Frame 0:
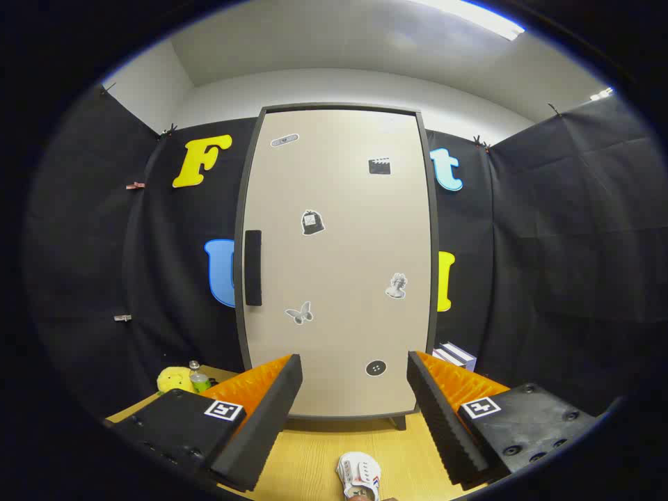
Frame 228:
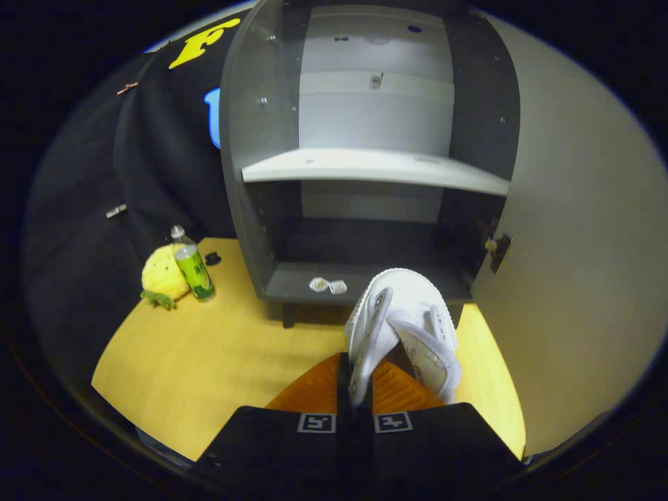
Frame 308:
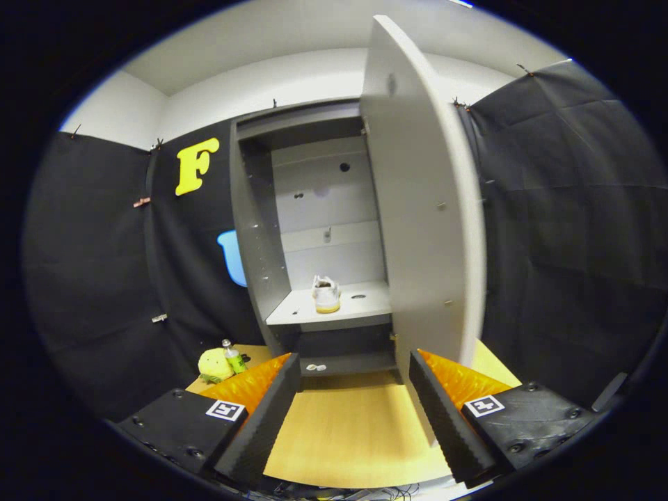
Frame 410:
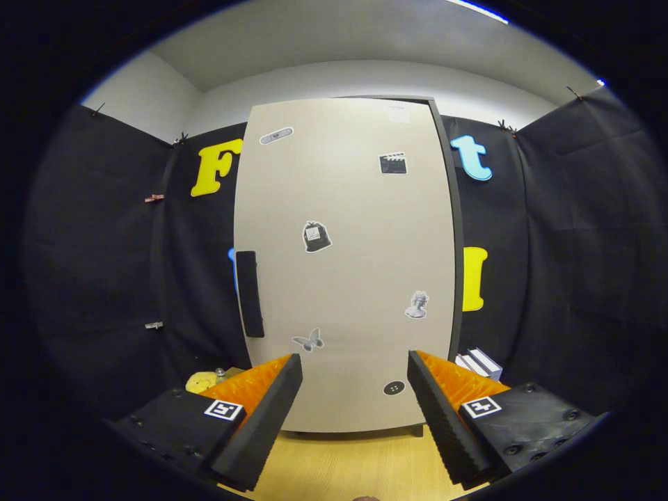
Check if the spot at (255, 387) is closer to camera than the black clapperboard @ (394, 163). yes
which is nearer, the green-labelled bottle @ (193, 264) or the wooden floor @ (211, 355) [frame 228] the wooden floor
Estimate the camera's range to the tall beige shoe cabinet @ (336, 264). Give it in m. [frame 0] ~0.391 m
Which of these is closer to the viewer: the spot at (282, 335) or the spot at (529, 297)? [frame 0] the spot at (282, 335)
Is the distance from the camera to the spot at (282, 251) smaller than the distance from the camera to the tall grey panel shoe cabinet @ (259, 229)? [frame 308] no
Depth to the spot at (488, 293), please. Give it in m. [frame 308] ~1.038 m
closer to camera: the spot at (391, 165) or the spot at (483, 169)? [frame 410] the spot at (391, 165)
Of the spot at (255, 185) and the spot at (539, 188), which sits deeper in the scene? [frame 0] the spot at (539, 188)
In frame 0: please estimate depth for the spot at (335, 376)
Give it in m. ~0.371 m
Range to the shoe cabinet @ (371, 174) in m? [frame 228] ~0.232 m
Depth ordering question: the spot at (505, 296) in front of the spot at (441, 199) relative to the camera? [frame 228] yes
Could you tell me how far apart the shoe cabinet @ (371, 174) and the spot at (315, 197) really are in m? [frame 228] ~0.312 m
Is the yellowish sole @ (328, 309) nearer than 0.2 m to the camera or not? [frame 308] no
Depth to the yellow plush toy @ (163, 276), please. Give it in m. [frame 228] ~0.415 m
